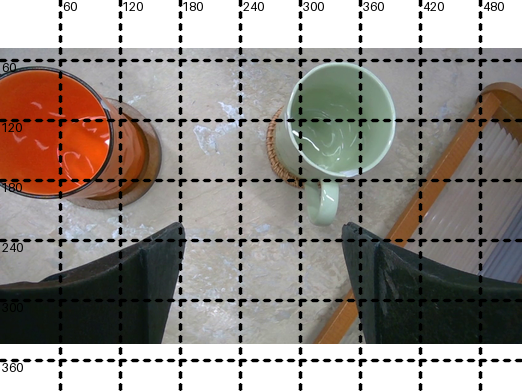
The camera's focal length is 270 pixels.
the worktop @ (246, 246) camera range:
288 millimeters
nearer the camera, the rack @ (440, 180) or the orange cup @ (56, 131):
the orange cup
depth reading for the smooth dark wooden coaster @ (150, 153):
263 millimeters
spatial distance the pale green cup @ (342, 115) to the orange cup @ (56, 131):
263 millimeters
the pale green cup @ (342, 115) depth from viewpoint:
265 millimeters
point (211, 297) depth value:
282 millimeters
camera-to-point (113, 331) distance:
80 millimeters
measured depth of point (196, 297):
281 millimeters
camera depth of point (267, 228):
291 millimeters
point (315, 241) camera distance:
298 millimeters
